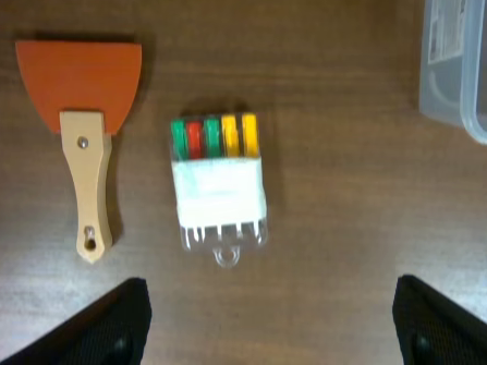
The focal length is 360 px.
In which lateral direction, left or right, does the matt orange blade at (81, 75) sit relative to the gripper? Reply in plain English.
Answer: To center on the matt orange blade at (81, 75), the arm must translate left.
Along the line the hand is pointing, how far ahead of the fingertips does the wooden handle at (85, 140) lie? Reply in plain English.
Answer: Ignoring sideways offset, the wooden handle at (85, 140) is ahead of the fingertips along the approach axis by 196 millimeters.
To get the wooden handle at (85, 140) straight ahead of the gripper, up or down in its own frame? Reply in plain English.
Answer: For pointing at the wooden handle at (85, 140), the required vertical shift in the end effector's frame is down.
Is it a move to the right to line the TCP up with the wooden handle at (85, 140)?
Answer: no
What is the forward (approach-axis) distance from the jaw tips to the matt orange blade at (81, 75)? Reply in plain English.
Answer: Projected onto the approach axis, the distance from the fingertips to the matt orange blade at (81, 75) comes to 208 millimeters.
